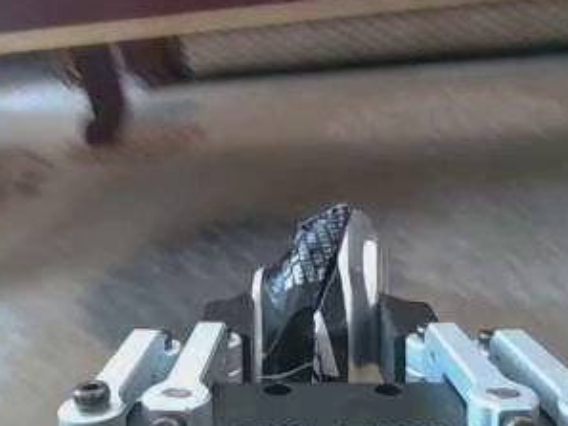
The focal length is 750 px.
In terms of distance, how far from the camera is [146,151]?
144.2 cm

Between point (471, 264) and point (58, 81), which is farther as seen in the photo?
point (58, 81)

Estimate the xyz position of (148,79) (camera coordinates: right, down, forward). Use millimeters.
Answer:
(-359, -355, 1948)

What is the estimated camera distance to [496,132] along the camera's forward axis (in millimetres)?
1260

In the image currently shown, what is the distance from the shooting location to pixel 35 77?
244.6 cm

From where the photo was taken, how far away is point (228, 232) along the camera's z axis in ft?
3.321

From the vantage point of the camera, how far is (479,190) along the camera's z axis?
3.397ft

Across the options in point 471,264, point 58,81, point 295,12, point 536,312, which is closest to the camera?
point 295,12

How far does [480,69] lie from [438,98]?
263mm

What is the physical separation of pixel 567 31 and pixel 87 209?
3.776ft

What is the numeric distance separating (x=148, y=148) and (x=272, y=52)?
0.533 metres

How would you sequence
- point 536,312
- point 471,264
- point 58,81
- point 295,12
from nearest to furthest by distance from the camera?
point 295,12 < point 536,312 < point 471,264 < point 58,81

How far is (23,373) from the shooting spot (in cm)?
74.2

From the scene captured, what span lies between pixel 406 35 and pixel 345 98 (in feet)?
0.822

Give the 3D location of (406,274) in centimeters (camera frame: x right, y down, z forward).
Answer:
(13.4, 6.6, 83.3)

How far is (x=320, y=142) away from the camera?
1348mm

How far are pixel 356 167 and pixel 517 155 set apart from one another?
0.247 m

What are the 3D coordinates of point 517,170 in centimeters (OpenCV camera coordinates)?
(33.6, -6.2, 108.0)

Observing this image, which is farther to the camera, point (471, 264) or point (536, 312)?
point (471, 264)

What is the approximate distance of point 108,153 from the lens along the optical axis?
146.0 centimetres

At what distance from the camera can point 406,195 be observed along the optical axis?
1049 millimetres

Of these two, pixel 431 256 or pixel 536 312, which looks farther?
pixel 431 256

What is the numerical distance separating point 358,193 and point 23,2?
21.80 inches
